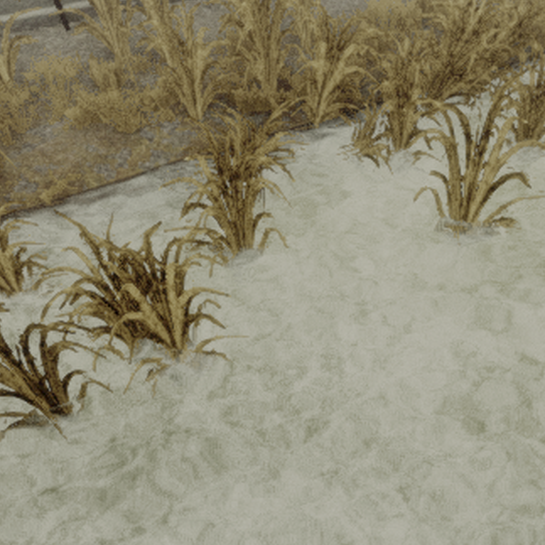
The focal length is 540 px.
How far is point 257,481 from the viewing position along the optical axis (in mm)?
4030

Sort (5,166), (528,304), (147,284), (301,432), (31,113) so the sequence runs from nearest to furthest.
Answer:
(147,284) < (301,432) < (528,304) < (5,166) < (31,113)

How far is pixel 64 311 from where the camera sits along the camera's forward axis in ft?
17.2

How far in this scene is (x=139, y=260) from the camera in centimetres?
352

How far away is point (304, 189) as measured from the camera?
584cm

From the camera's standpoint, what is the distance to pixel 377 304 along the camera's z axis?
4.93 m

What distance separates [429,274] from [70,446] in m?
3.28

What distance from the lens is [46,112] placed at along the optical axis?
20.5ft

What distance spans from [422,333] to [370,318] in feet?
1.60

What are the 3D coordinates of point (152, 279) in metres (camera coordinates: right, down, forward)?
(-0.72, 0.03, 3.63)

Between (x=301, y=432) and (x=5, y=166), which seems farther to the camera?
(x=5, y=166)

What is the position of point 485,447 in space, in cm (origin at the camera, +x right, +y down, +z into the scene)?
(161, 131, 395)

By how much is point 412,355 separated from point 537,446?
119 centimetres

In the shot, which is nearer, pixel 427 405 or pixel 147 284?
pixel 147 284

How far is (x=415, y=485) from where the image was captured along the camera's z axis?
12.6 feet

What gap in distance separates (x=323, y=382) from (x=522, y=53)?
12.6ft

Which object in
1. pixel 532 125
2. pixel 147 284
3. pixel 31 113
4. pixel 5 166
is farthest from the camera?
pixel 31 113

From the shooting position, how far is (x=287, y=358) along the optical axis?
466 centimetres

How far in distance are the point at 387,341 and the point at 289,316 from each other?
35.7 inches

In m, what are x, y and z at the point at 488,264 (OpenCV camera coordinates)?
(2.14, -0.08, 5.06)

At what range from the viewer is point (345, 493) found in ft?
12.8

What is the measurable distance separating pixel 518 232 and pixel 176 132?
374cm

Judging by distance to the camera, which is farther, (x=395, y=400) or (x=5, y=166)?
(x=5, y=166)
